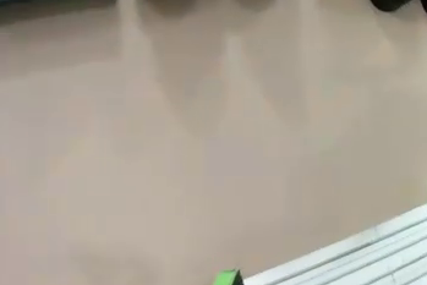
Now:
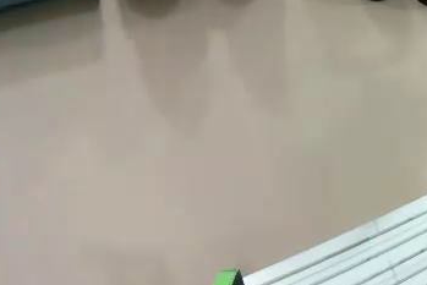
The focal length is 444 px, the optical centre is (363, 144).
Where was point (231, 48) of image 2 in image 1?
[247, 51]
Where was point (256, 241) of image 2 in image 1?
[266, 241]
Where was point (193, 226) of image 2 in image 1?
[205, 225]
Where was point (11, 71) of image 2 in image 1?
[26, 62]
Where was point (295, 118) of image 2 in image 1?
[307, 122]
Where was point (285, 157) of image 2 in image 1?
[296, 160]
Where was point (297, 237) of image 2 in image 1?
[306, 239]
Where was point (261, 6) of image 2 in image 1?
[276, 11]
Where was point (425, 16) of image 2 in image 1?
out of view
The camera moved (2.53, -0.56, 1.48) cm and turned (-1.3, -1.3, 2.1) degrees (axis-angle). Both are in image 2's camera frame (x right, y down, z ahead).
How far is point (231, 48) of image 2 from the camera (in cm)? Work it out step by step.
In image 1: (247, 51)
Lens distortion: too large to triangulate
Depth by eye ≈ 53.7 cm
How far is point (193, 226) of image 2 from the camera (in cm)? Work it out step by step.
In image 1: (205, 225)
Lens distortion: too large to triangulate
Depth by eye ≈ 46.9 cm
